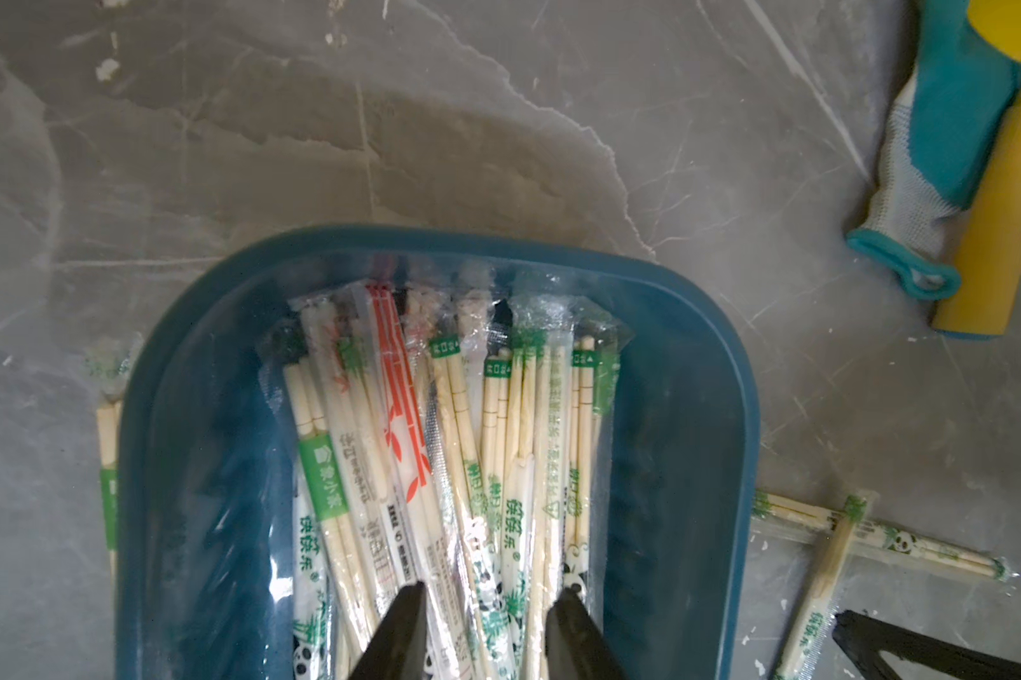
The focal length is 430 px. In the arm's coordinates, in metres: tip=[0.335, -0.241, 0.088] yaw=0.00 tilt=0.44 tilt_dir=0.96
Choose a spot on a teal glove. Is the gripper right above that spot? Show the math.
Teal glove: at (966, 81)
Where the gripper would land: (433, 499)
Offset right in the image ≈ 0.246 m
Offset up in the image ≈ 0.162 m
Image right, in the arm's axes = (cos(yaw), sin(yaw)) = (cos(0.00), sin(0.00)) = (1.000, 0.000)
Image up, in the arm's axes = (-sin(yaw), cos(yaw)) = (0.000, 1.000)
Move = offset right × image right + offset up × image up = 0.246 × (1.000, 0.000) + 0.162 × (0.000, 1.000) = (0.246, 0.162) m
New position = tip + move = (0.335, -0.241) + (0.246, 0.162) = (0.581, -0.079) m
Length of the move = √(0.246² + 0.162²) = 0.295 m
Lined up (within 0.02 m)? 0.295 ≥ 0.02, so no
